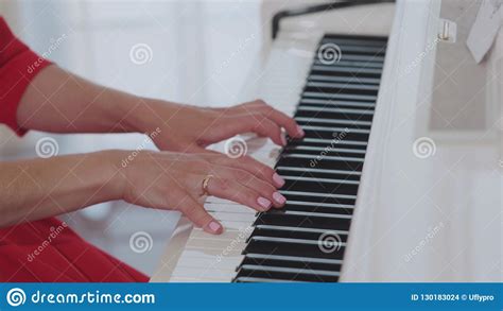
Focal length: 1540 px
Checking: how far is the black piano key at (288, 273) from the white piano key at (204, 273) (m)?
roughly 0.071 m
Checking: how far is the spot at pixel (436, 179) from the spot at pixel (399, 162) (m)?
roughly 0.048 m
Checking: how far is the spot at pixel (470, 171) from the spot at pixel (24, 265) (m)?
roughly 0.472 m
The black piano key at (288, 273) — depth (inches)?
roughly 50.6 in
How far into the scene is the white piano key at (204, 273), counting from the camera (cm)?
roughly 129.5 cm
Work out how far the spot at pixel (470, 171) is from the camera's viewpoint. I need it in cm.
roughly 122.0 cm
